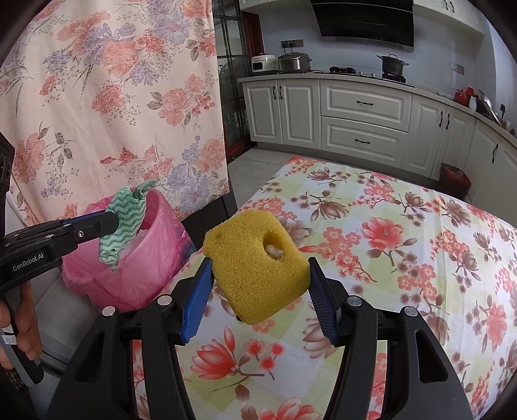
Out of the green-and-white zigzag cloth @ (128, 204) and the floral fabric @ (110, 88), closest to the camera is the green-and-white zigzag cloth.
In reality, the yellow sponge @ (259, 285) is 1.9 inches wide.
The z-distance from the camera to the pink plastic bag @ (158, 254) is 10.2 inches.
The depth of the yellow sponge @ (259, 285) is 4.1 inches.
